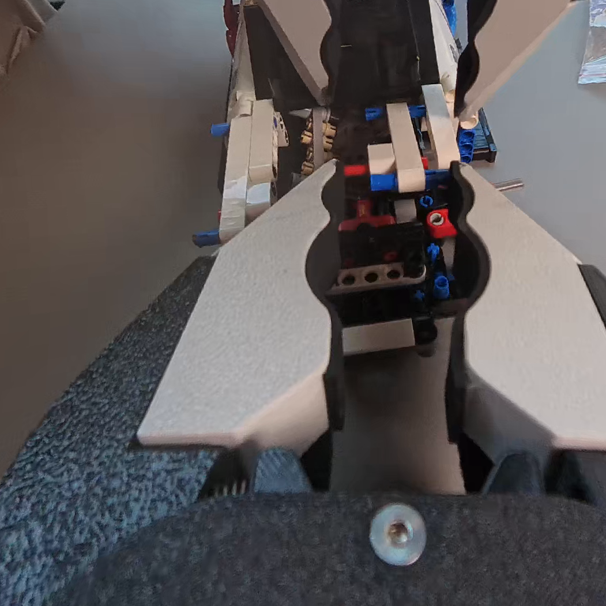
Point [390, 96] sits 149 millimetres from the camera.
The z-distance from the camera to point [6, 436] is 194 millimetres.
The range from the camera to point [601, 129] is 188 millimetres.
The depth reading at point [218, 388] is 77 millimetres.
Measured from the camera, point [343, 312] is 153 millimetres away.
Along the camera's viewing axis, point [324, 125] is 157 millimetres out.
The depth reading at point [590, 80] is 200 millimetres.
